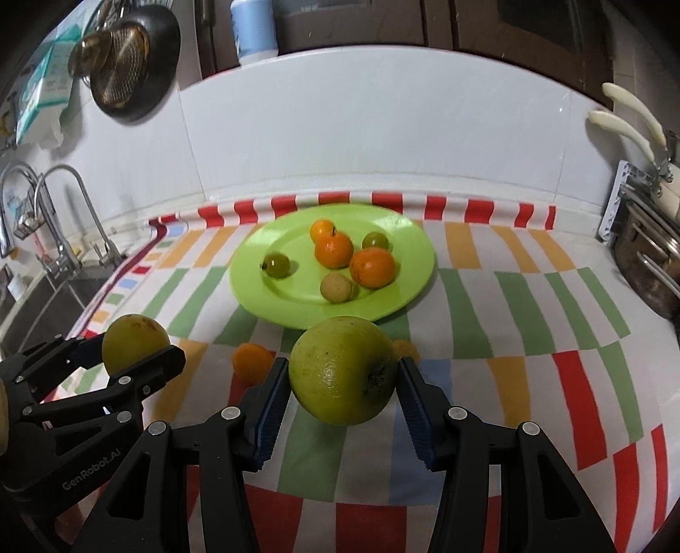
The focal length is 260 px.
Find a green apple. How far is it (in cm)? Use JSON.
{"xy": [343, 375], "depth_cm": 9.0}
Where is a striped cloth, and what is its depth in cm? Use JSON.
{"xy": [510, 306], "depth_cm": 22.0}
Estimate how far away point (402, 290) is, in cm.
22.4
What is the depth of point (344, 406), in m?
0.090
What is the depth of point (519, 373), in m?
0.168
